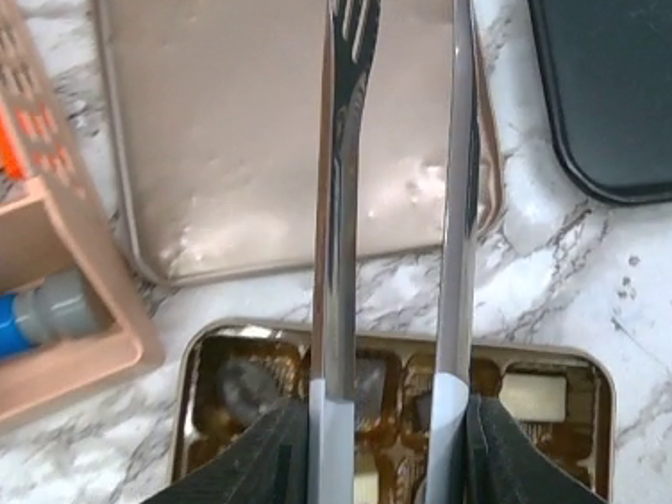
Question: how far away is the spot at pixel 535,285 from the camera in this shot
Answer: About 0.354 m

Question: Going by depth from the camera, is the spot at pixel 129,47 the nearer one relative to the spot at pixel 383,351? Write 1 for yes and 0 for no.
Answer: 0

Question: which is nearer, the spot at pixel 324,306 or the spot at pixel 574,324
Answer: The spot at pixel 324,306

